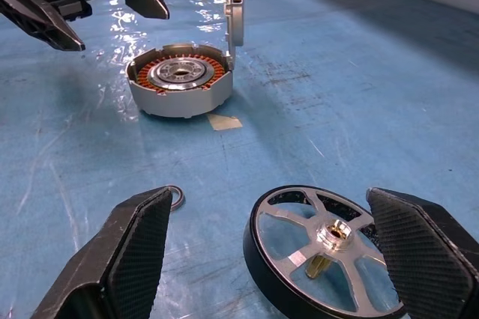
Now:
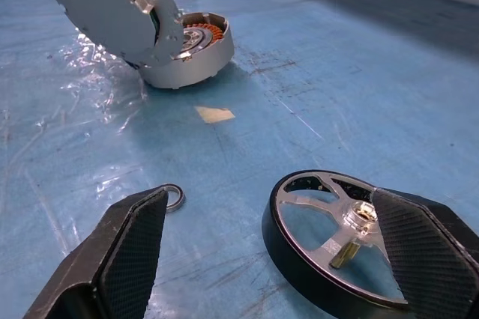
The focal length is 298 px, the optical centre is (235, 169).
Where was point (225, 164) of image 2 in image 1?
[225, 171]
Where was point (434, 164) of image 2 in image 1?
[428, 188]
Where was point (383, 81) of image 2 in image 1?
[394, 99]
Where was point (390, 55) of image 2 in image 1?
[408, 72]
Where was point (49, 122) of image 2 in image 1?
[76, 119]
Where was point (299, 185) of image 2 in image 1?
[287, 198]
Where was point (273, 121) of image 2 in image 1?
[277, 133]
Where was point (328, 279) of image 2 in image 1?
[290, 290]
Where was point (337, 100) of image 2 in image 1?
[344, 117]
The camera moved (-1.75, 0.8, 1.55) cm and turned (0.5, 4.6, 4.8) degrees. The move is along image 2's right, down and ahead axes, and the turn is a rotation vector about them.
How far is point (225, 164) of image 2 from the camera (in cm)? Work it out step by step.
Match in image 1: (225, 171)
Lens distortion: small
Without the rotation = (225, 171) rotated by (-0.5, -4.6, -4.8) degrees = (201, 175)
Shift in x = 201 - 225 = -24 px
Pixels from centre = 201 - 235 = -34 px
Depth = (focal length * move right - pixels from centre * move ahead) / shift = (298 * (-1.75) - (-34) * 1.55) / (-24) = (-521.5 - (-52.7)) / (-24) = -468.8 / (-24) = 19.5 cm
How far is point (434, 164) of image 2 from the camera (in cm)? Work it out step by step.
Match in image 1: (428, 188)
Lens distortion: small
Without the rotation = (428, 188) rotated by (-0.5, -4.6, -4.8) degrees = (397, 175)
Shift in x = 397 - 434 = -37 px
Pixels from centre = 397 - 235 = 162 px
Depth = (focal length * move right - pixels from centre * move ahead) / shift = (298 * (-1.75) - 162 * 1.55) / (-37) = (-521.5 - 251.1) / (-37) = -772.6 / (-37) = 20.9 cm
